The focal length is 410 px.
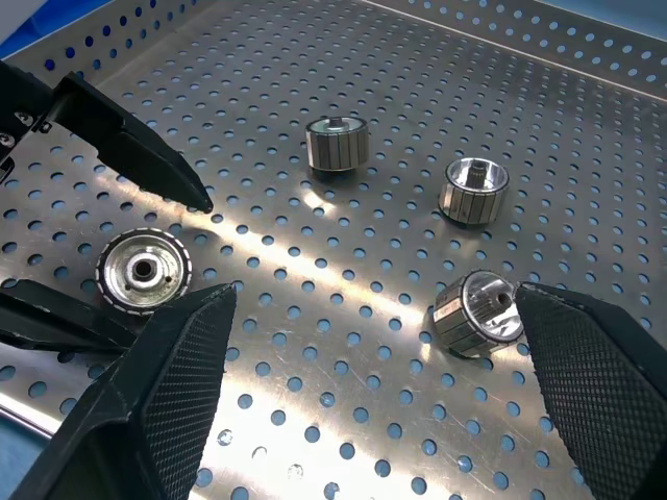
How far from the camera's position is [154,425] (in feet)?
0.20

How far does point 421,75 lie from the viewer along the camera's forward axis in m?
0.34

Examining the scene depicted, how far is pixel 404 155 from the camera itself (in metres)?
0.28

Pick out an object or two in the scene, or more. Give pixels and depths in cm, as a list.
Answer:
- tilted roller (477, 310): 18.4 cm

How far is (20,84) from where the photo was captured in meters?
0.15

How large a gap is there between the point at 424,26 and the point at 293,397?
362 mm

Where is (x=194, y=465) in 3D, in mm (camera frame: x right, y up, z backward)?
(-24, -40, -74)

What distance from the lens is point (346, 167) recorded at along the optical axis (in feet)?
0.81

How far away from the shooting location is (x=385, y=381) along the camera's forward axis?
0.19m

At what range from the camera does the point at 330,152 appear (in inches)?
9.56

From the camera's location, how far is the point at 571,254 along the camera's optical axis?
24.9 cm

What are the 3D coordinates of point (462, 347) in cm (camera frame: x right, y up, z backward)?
(6.3, -4.7, -19.2)

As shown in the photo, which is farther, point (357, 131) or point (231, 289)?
point (357, 131)

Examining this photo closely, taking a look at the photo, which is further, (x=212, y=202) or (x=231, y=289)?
(x=212, y=202)

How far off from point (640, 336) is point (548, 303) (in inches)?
0.79

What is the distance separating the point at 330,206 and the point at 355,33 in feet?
0.68

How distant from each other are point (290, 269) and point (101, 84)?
202mm

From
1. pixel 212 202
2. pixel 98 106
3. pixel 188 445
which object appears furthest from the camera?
pixel 212 202
